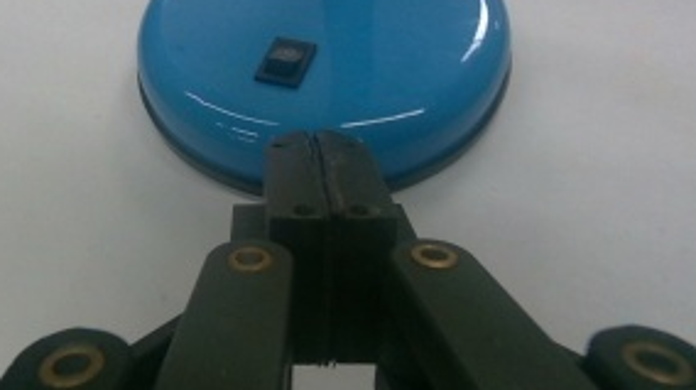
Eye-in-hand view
**Looking at the picture, what's the actual width of the small black switch at (287, 57)?**
14 millimetres

**So how far away from us is the small black switch at (287, 57) in this picture?**
The depth is 178 millimetres.

